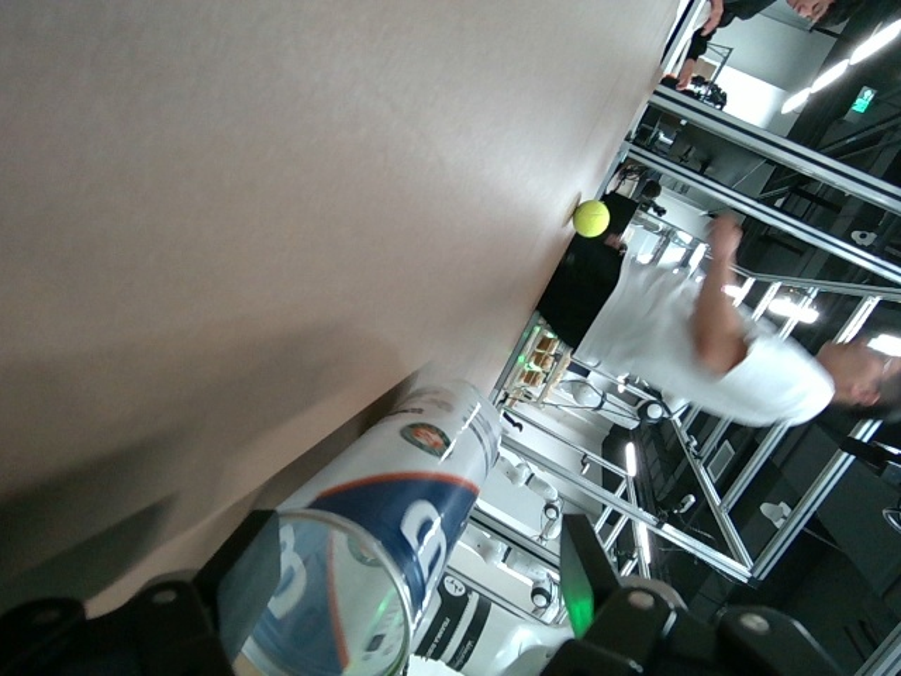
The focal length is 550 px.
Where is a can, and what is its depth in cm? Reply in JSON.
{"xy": [368, 545], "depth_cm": 17.5}
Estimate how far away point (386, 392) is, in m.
0.318
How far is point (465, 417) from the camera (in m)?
0.281
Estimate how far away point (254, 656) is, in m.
0.161
